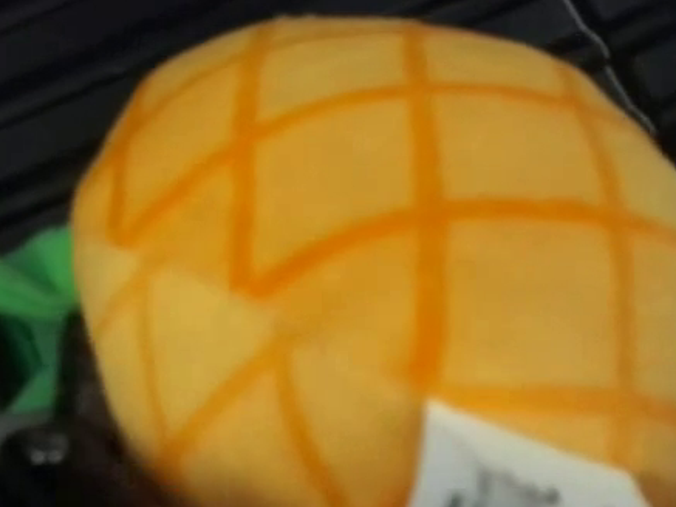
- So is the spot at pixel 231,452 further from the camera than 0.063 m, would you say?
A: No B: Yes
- B
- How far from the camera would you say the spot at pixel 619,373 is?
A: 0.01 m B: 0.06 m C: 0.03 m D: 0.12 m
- D
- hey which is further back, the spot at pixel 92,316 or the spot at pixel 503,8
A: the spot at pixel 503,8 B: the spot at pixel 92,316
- A
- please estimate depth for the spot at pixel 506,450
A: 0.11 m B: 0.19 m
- A
